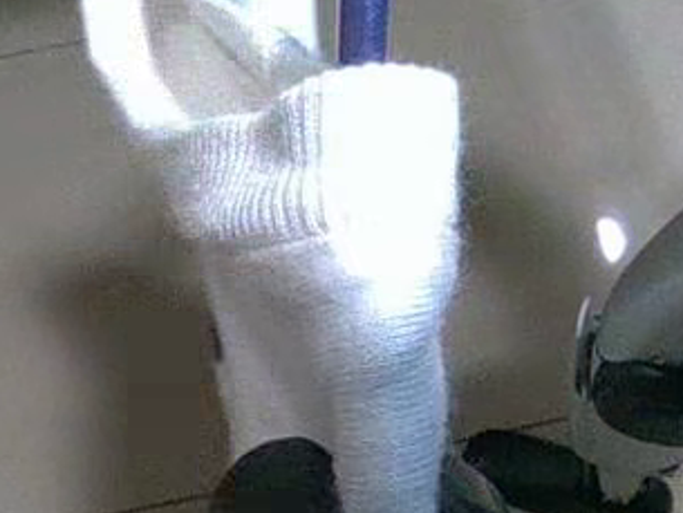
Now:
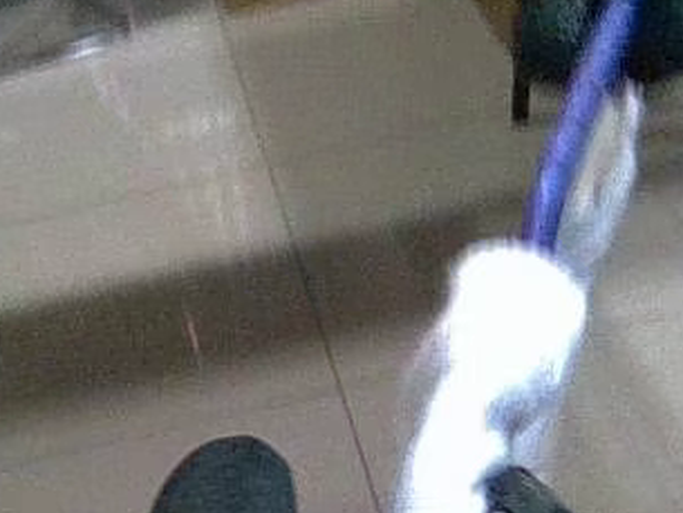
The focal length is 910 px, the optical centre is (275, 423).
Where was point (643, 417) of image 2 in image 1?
[597, 52]
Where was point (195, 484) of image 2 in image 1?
on the gripper
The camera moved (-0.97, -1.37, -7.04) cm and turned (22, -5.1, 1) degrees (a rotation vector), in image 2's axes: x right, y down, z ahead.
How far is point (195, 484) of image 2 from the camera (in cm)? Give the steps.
Same point in image 1: it moves with the camera, so can't triangulate
Depth ~ 7.9 cm
